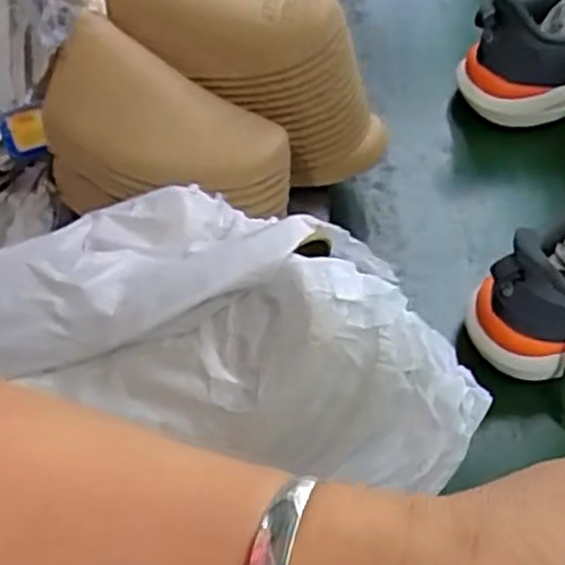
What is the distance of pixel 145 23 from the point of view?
64.8 cm

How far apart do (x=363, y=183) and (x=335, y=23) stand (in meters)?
0.176

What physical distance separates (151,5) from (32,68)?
312 millimetres

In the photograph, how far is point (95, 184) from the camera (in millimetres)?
651

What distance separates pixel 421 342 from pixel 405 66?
0.625 m

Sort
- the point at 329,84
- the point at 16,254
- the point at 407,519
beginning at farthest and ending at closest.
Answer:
the point at 329,84, the point at 16,254, the point at 407,519

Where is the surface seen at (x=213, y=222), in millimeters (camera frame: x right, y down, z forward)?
(-42, -36, 506)

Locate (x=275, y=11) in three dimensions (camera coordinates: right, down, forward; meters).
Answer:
(-0.003, -0.205, 0.627)

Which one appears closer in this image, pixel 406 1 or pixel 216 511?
pixel 216 511

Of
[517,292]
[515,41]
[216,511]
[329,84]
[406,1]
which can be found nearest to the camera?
[216,511]

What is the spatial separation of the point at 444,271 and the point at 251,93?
22.7cm

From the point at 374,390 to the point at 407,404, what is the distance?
2.9 centimetres

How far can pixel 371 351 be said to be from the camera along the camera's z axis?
1.343ft

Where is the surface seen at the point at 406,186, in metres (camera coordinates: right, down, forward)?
(0.124, -0.094, 0.771)

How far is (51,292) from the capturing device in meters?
0.434

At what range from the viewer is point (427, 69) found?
100.7 centimetres

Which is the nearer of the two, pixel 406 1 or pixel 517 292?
pixel 517 292

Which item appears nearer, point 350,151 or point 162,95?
point 162,95

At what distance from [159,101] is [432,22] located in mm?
512

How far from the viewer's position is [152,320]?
15.48 inches

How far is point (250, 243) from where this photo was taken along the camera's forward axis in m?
0.423

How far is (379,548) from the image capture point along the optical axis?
0.208 meters

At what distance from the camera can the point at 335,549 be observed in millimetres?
216
